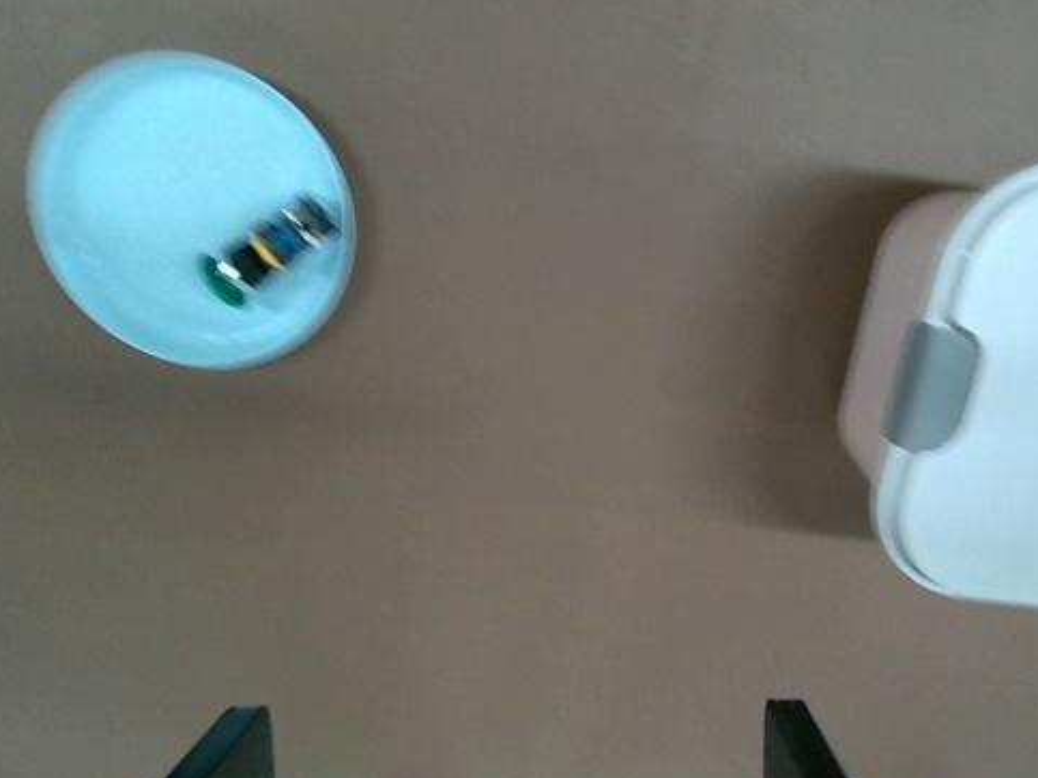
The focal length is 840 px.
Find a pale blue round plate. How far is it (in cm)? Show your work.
Pixel: (166, 151)
Opposite edges: (88, 313), (296, 105)
Size in pixels = √((296 − 88)² + (313 − 105)²) = 294 px
True size ≈ 18.6 cm
Distance = focal length × true size ÷ size in pixels = 840 × 18.6 ÷ 294 = 53.1 cm
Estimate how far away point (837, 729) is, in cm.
66.8
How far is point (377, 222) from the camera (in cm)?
52.5
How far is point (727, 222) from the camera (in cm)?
53.9
